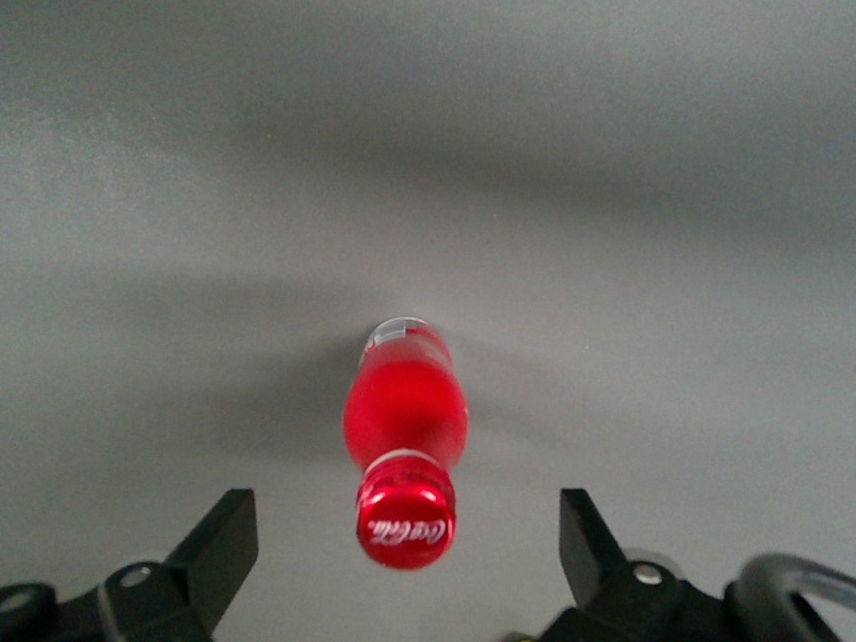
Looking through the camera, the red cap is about 13.2 centimeters away.
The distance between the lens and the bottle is 17.0 centimeters.
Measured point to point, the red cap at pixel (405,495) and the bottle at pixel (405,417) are 4.0 centimeters apart.
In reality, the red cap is 2.5 centimeters wide.
